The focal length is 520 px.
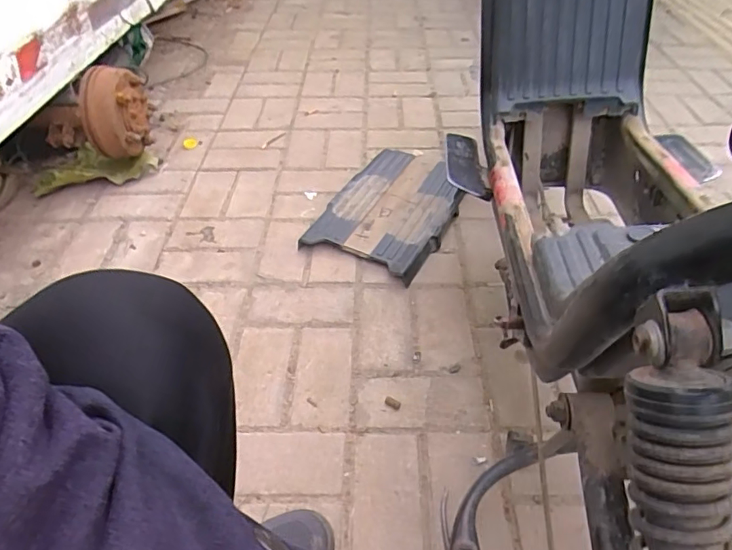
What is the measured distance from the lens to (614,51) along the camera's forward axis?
87.5 cm

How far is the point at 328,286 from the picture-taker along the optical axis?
0.99 m

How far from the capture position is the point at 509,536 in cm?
64.5

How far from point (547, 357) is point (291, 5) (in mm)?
2343

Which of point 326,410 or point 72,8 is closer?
point 326,410

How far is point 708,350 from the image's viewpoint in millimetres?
246

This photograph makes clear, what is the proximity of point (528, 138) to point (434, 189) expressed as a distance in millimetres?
281

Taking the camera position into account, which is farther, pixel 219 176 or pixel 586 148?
pixel 219 176

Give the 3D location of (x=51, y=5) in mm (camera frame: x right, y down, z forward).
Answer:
(-662, -567, 1096)

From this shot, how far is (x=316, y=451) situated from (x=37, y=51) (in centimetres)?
95.4

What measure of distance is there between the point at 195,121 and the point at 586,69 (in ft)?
3.57

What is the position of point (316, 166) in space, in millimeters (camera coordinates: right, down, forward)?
(-127, -278, 1327)

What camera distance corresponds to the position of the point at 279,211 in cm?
117.7

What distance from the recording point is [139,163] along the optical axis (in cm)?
125.2

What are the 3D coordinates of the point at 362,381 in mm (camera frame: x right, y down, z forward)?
(-6, 167, 819)

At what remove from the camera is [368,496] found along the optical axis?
2.253ft

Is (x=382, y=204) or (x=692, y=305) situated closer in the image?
(x=692, y=305)

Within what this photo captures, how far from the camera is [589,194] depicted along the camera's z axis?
3.156ft

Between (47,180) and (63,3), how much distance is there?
15.90 inches

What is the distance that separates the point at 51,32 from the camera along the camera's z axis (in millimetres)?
1079

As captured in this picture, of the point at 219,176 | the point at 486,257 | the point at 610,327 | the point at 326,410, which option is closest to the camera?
the point at 610,327

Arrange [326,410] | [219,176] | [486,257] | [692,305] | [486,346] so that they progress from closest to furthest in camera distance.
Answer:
[692,305] → [326,410] → [486,346] → [486,257] → [219,176]

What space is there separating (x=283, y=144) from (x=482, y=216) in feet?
1.93
